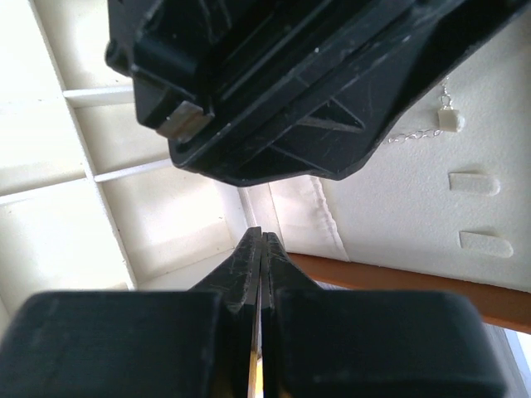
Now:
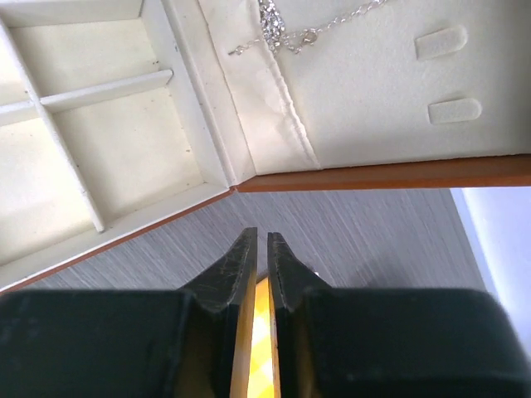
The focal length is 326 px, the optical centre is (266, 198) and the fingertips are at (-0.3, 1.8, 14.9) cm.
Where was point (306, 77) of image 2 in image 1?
[341, 181]
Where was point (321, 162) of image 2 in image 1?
[349, 256]
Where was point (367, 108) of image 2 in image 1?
[399, 219]
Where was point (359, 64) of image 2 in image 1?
[393, 180]
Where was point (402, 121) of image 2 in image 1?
[433, 238]
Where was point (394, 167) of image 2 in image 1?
[423, 277]
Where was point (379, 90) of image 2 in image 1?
[412, 207]
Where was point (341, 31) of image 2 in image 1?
[377, 149]
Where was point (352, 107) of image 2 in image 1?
[384, 215]
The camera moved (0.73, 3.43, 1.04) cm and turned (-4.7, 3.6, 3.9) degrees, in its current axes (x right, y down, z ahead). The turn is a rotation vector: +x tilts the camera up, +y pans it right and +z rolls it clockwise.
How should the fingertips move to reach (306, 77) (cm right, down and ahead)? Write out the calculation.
In image 1: (341, 181)
Lens distortion: small
With the camera's turn undone = (341, 181) rotated by (4.7, -3.6, -3.9) degrees = (318, 150)
Disparity in y = 150 - 77 = 73 px
Pixels from centre = 150 - 198 = -48 px
Depth = (focal length * move down - pixels from centre * move ahead) / disparity = (326 * 3.43 - (-48) * 1.04) / 73 = (1118.18 - (-49.92)) / 73 = 1168.1 / 73 = 16.0 cm
Right of the camera = (x - centre x) * depth / focal length = (306 - 266) * 16.0 / 326 = 2.0 cm
Down from the camera = (y - centre y) * depth / focal length = (77 - 198) * 16.0 / 326 = -5.9 cm
From the fingertips = (right, down, depth) - fingertips = (2.0, -5.9, 16.0) - (-0.3, 1.8, 14.9) = (2.3, -7.7, 1.1) cm
Between the fingers? no
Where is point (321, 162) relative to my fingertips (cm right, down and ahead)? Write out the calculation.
In image 1: (349, 256)
Lens distortion: small
With the camera's turn undone = (349, 256) rotated by (4.7, -3.6, -3.9) degrees = (330, 223)
Disparity in y = 223 - 162 = 61 px
Pixels from centre = 223 - 198 = 25 px
Depth = (focal length * move down - pixels from centre * move ahead) / disparity = (326 * 3.43 - 25 * 1.04) / 61 = (1118.18 - 26) / 61 = 1092.18 / 61 = 17.9 cm
Right of the camera = (x - centre x) * depth / focal length = (321 - 266) * 17.9 / 326 = 3.0 cm
Down from the camera = (y - centre y) * depth / focal length = (162 - 198) * 17.9 / 326 = -2.0 cm
From the fingertips = (right, down, depth) - fingertips = (3.0, -2.0, 17.9) - (-0.3, 1.8, 14.9) = (3.3, -3.8, 3.0) cm
Between the fingers? no
